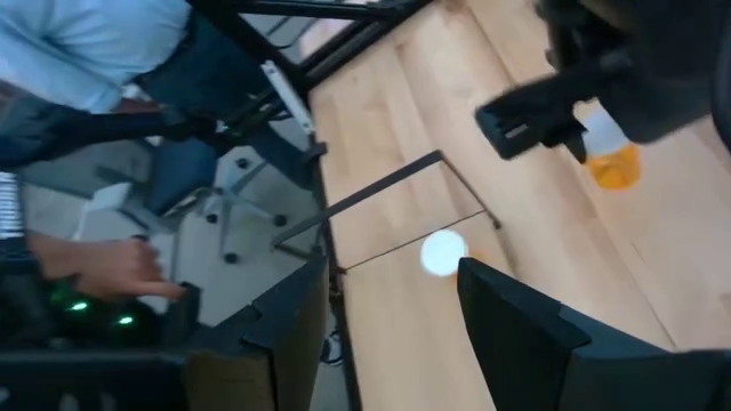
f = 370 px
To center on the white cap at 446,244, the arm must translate right.
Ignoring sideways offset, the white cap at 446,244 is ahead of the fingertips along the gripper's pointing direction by 22.3 centimetres.
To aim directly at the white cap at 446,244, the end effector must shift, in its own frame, down.
